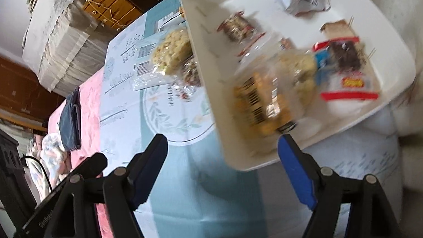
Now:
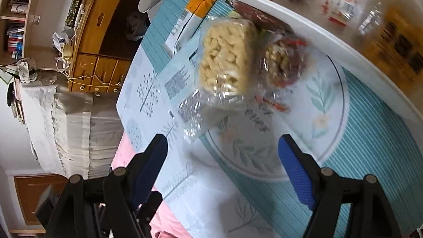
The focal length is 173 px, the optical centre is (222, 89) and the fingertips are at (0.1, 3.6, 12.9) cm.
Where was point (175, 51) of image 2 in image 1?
[158, 30]
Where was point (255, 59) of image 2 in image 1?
[185, 60]
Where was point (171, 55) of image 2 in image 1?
[155, 32]
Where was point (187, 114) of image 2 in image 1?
[140, 72]
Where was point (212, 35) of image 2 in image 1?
[171, 34]
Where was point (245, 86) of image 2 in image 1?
[169, 72]
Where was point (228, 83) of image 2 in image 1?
[161, 65]
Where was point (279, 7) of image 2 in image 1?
[196, 40]
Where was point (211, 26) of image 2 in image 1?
[175, 29]
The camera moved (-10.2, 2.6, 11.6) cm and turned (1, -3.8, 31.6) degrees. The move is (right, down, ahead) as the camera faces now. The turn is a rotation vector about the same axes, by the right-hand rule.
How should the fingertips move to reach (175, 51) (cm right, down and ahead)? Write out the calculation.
Same point in image 1: (158, 30)
Lens distortion: too large to triangulate
Depth ~ 28.6 cm
Right of the camera ~ -8.3 cm
Down from the camera ~ -6.7 cm
From the fingertips = (right, down, depth) - fingertips = (-8.3, -6.7, 28.6) - (0.1, 3.6, 12.9) = (-8.4, -10.3, 15.7) cm
Between the fingers? no
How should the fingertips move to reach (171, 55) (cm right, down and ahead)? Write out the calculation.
Same point in image 1: (155, 32)
Lens distortion: too large to triangulate
Depth ~ 29.5 cm
Right of the camera ~ -9.1 cm
Down from the camera ~ -6.1 cm
From the fingertips = (right, down, depth) - fingertips = (-9.1, -6.1, 29.5) - (0.1, 3.6, 12.9) = (-9.2, -9.7, 16.6) cm
Between the fingers? no
